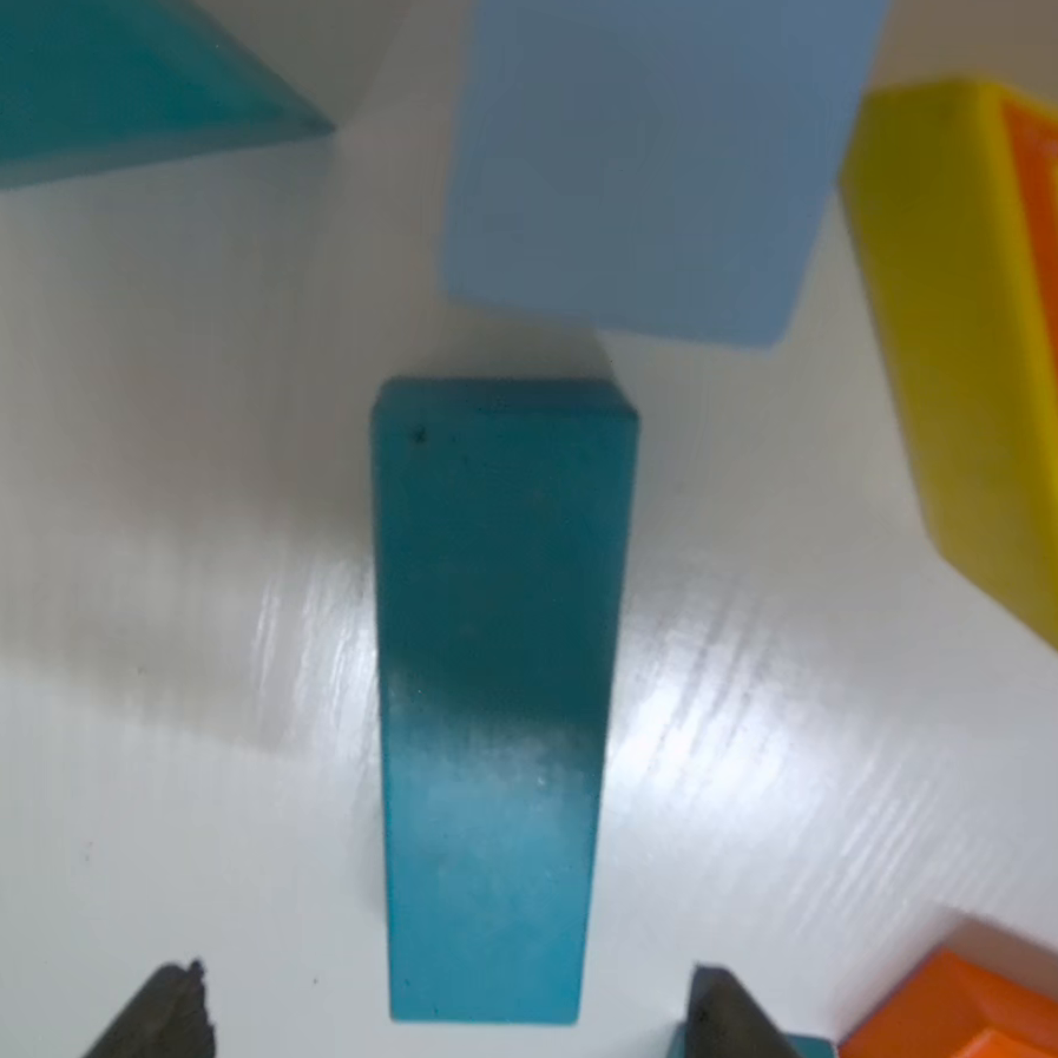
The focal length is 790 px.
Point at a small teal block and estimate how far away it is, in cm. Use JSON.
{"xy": [506, 462], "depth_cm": 8.6}
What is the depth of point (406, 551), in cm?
9.0
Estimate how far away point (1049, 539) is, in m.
0.07
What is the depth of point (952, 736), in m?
0.12
